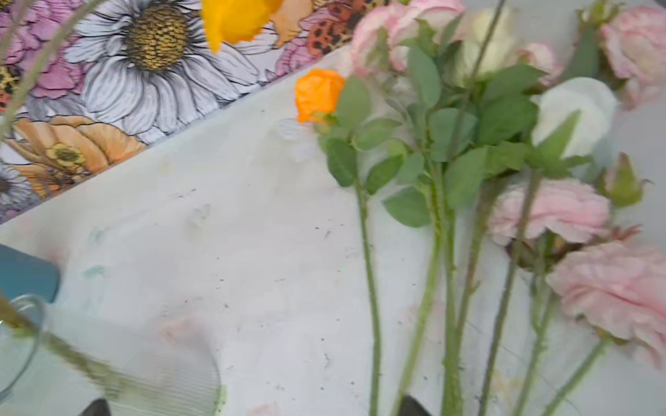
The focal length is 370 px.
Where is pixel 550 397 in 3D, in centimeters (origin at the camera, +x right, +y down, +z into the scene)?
(14.7, 12.3, 30.1)

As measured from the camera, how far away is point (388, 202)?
39.7cm

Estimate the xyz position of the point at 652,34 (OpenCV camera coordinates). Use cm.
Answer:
(24.1, -12.8, 34.9)

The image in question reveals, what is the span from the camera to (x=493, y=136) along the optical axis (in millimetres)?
336

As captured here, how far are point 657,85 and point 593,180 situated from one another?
0.327ft

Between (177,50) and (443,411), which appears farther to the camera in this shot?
(177,50)

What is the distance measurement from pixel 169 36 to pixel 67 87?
180 mm

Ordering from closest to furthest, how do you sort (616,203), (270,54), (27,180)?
1. (616,203)
2. (270,54)
3. (27,180)

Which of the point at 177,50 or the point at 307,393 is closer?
the point at 307,393

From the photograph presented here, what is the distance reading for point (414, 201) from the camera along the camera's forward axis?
37.6 centimetres

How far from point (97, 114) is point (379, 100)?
1.452 feet

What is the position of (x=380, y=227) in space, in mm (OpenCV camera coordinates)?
(44, 18, 396)

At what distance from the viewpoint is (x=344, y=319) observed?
1.188 feet

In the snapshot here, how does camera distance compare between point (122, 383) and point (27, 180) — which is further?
point (27, 180)

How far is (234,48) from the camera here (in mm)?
524

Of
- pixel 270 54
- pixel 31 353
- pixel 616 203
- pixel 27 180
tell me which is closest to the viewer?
pixel 31 353

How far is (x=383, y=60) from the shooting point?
44.6 cm

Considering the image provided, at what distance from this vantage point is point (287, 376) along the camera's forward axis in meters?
0.350

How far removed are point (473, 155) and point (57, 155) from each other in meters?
0.647

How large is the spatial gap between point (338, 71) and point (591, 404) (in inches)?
16.25

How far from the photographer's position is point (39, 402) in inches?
7.98

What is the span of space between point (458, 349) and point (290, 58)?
0.427 meters

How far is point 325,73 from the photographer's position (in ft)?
1.526
